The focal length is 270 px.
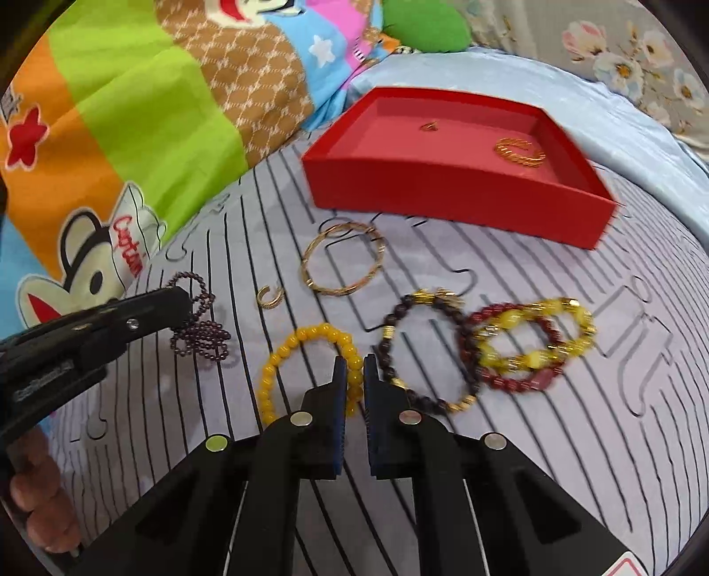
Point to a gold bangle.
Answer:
(380,253)

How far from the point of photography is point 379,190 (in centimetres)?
18.8

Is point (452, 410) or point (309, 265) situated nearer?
point (452, 410)

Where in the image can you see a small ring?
(429,126)

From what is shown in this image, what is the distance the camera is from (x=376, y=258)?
0.601 feet

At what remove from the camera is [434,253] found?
17.8 cm

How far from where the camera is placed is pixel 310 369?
0.147m

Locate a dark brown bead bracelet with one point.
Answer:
(388, 337)

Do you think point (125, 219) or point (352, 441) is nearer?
point (352, 441)

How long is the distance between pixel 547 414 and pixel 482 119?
0.364 metres

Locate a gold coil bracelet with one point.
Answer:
(519, 152)

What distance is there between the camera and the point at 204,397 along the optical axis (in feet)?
0.471

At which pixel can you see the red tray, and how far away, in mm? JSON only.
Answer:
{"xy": [443, 195], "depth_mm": 175}

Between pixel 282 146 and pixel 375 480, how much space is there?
38.3 centimetres

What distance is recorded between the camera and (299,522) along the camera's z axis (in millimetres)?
100

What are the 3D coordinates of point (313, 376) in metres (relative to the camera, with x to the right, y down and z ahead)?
(-0.023, 0.043, 0.144)

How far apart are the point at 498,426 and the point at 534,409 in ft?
0.076

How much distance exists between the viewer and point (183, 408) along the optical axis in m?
0.140

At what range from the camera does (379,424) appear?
0.259ft

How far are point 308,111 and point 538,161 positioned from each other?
318 mm

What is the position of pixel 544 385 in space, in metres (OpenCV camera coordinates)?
(0.101, 0.046, 0.116)

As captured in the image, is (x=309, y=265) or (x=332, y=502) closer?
(x=332, y=502)

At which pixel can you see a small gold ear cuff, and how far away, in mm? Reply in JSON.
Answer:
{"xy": [269, 296], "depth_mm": 178}
